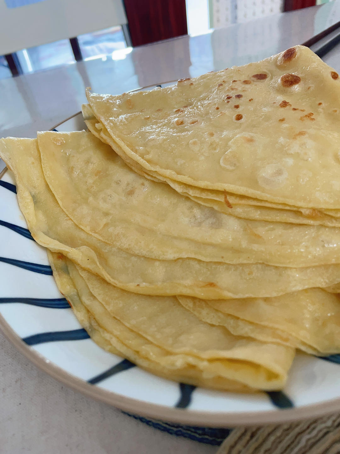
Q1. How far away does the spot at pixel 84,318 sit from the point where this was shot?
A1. about 25.1 centimetres

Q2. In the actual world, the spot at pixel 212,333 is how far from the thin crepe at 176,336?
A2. about 1.9 centimetres

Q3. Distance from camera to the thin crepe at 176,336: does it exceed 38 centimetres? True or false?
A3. false

